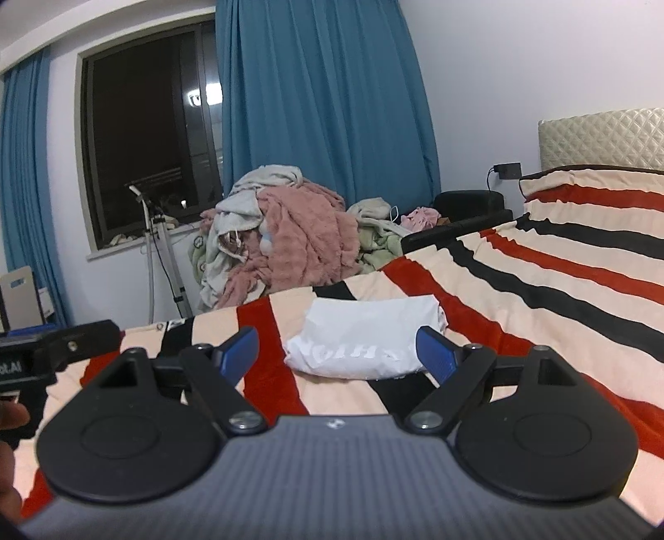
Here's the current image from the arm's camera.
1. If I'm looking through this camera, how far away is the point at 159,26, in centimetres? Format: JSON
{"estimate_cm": 141.4}
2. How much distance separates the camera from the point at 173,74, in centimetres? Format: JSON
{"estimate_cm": 160.5}
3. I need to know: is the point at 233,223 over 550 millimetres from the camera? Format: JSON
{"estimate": true}
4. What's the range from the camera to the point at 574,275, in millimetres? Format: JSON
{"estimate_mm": 590}
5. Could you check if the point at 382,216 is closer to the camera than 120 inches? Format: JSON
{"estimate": true}
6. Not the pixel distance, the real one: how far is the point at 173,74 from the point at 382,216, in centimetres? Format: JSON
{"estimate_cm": 170.1}
